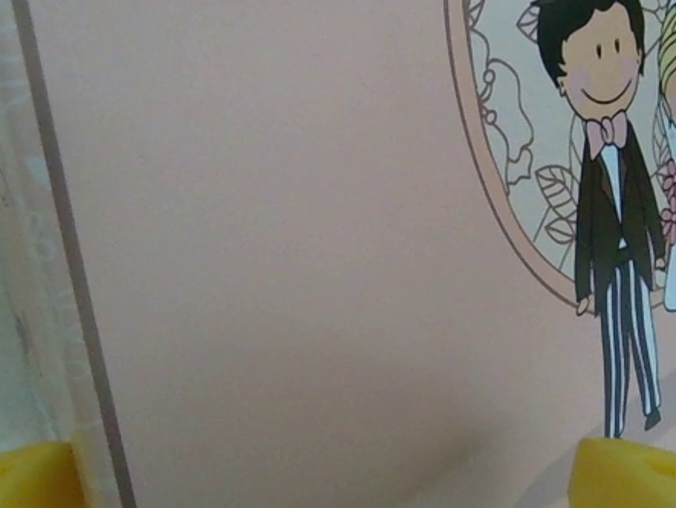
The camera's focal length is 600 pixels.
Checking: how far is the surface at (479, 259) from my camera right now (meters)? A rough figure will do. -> 0.10 m
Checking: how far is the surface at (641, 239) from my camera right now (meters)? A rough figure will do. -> 0.13 m
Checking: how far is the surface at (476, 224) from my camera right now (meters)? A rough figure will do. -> 0.10 m
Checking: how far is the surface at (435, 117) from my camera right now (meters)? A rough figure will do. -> 0.09 m
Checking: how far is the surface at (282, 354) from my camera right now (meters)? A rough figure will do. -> 0.08 m
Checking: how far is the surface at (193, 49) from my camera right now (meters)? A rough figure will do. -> 0.07 m
